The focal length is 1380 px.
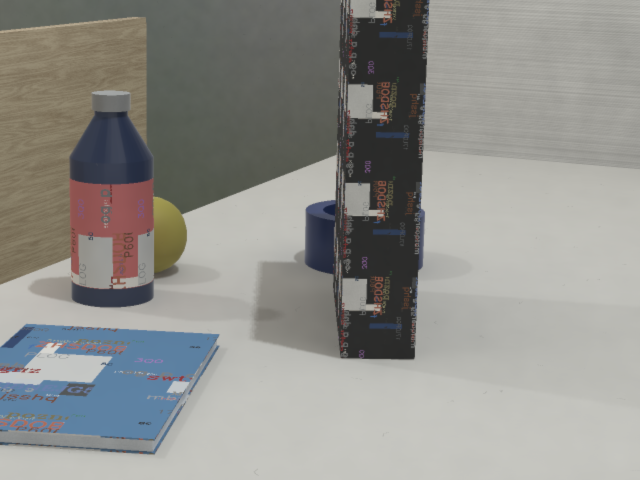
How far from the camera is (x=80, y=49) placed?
6.108 feet

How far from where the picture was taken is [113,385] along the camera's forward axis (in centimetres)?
87.1

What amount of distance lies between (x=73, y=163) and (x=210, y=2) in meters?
2.734

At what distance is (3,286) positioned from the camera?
113.4 cm

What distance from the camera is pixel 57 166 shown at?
184.0 cm

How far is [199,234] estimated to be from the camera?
4.394 feet

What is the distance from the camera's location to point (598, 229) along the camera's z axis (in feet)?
4.612

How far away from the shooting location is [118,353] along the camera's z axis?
936mm

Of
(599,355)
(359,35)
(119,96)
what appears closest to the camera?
(359,35)

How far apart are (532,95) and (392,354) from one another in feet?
2.974

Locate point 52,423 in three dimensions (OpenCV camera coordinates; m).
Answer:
(-0.156, 0.107, 0.803)

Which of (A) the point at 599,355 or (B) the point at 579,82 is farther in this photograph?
(B) the point at 579,82

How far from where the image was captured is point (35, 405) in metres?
0.832

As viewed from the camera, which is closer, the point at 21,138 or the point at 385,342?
the point at 385,342

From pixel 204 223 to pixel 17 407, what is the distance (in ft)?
1.891

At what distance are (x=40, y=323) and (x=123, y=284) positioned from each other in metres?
0.077

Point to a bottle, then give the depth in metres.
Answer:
(111,209), 1.062 metres

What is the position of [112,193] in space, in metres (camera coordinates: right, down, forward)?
(-0.160, -0.036, 1.060)
